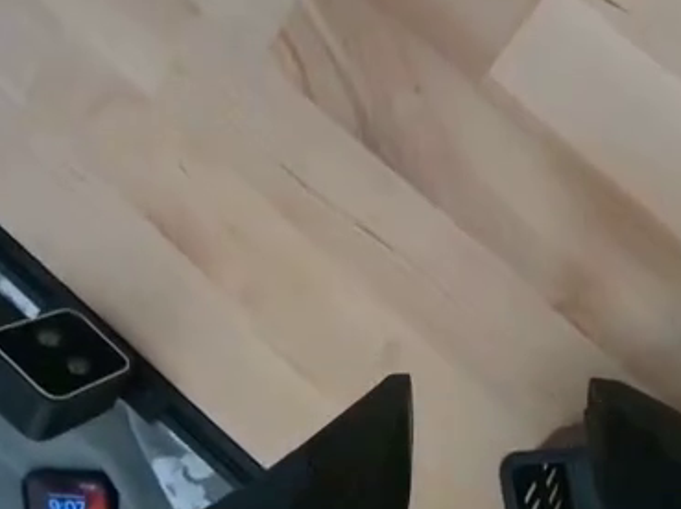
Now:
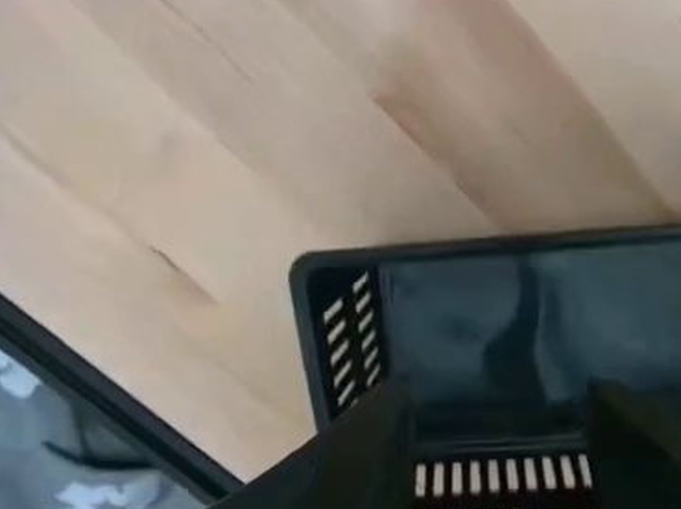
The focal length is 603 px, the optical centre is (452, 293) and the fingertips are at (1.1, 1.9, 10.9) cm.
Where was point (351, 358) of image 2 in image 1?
out of view
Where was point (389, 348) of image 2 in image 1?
out of view
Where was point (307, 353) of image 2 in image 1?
out of view
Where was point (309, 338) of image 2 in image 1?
out of view
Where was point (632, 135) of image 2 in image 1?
out of view
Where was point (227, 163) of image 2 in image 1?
[435, 361]
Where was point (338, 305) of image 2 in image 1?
[533, 488]
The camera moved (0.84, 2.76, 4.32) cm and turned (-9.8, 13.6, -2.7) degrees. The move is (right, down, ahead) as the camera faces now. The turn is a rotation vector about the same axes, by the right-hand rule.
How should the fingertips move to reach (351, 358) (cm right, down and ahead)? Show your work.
Same point in image 1: out of view, so can't triangulate
Depth by eye: about 18.5 cm
Right of the camera = (x - centre x) * depth / focal length = (351 - 452) * 18.5 / 603 = -3.1 cm
Down from the camera = (y - centre y) * depth / focal length = (358 - 293) * 18.5 / 603 = 2.0 cm
From the fingertips = (right, down, depth) - fingertips = (-3.1, 2.0, 18.5) - (1.1, 1.9, 10.9) = (-4.2, 0.1, 7.6) cm
Between the fingers? no
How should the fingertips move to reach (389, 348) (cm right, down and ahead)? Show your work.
Same point in image 1: out of view, so can't triangulate
Depth by eye: about 22.0 cm
Right of the camera = (x - centre x) * depth / focal length = (389 - 452) * 22.0 / 603 = -2.3 cm
Down from the camera = (y - centre y) * depth / focal length = (348 - 293) * 22.0 / 603 = 2.0 cm
From the fingertips = (right, down, depth) - fingertips = (-2.3, 2.0, 22.0) - (1.1, 1.9, 10.9) = (-3.4, 0.1, 11.1) cm
Between the fingers? no
